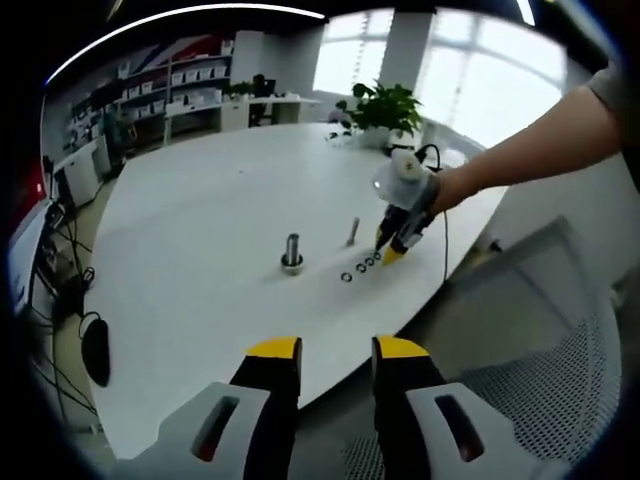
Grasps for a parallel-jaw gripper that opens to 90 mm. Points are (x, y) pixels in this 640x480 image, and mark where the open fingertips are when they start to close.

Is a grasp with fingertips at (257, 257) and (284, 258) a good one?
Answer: No

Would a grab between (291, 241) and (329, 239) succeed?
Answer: No

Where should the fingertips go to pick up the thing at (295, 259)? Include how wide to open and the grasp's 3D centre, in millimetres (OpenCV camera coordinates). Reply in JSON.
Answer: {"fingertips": [[271, 251], [312, 253]], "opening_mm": 63, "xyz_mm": [-63, 12, 320]}

